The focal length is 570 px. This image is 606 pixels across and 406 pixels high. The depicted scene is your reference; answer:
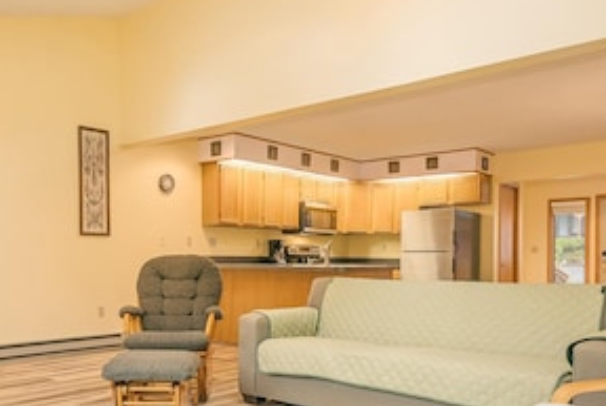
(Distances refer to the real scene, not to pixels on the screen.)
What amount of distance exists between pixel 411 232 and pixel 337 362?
5077 millimetres

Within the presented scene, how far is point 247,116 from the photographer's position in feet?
15.9

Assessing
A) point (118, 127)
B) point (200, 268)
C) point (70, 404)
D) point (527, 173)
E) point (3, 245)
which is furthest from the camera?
point (527, 173)

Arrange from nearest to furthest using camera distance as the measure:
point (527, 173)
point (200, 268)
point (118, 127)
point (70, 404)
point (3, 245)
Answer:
point (70, 404)
point (200, 268)
point (3, 245)
point (118, 127)
point (527, 173)

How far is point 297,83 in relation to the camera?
14.5ft

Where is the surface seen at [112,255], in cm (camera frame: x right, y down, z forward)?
(-205, 58, 597)

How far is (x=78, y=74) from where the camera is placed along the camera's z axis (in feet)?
19.1

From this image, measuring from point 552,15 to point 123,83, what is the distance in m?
4.33

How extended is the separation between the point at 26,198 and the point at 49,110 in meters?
0.91

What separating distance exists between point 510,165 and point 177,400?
647 cm

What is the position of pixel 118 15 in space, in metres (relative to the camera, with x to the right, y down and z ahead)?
(-1.91, -1.89, 5.93)

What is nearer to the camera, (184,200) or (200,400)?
(200,400)

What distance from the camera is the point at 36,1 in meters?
5.02

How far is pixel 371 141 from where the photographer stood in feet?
24.5

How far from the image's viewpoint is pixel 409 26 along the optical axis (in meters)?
3.82

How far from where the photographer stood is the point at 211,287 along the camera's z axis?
4156 mm

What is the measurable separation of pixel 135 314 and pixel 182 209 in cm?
298

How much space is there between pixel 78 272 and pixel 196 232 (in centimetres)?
163

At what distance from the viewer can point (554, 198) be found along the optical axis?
31.1 ft

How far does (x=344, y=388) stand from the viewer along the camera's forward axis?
3.28 m

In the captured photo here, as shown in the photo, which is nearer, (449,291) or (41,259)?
(449,291)

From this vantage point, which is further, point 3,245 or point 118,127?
point 118,127

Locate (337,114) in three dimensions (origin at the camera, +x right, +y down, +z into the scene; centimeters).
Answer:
(33, -86, 590)
